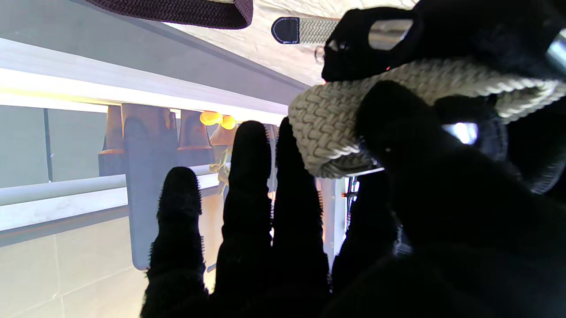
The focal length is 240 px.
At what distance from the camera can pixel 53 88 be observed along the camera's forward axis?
0.281m

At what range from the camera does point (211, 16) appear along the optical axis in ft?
1.025

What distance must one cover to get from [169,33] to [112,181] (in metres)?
0.252

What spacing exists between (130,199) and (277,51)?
1.188 feet

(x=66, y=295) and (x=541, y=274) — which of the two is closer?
(x=541, y=274)

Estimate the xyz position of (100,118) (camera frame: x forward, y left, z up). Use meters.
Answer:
(0.323, 0.246, 0.055)

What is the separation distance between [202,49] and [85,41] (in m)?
0.191

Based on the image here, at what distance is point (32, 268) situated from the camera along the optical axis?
0.882ft

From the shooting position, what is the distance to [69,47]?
29.2 centimetres

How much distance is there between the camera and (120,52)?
0.340 metres

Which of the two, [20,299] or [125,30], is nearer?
[20,299]

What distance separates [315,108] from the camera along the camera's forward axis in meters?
0.097

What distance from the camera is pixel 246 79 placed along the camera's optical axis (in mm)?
574

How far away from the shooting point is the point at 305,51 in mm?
451

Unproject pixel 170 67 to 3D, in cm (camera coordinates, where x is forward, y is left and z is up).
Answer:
(40.6, 18.9, 15.4)

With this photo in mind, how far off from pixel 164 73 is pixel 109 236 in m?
0.261

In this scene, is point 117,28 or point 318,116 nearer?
point 318,116

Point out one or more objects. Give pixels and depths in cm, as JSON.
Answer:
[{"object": "coil", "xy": [324, 133], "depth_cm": 9.4}]
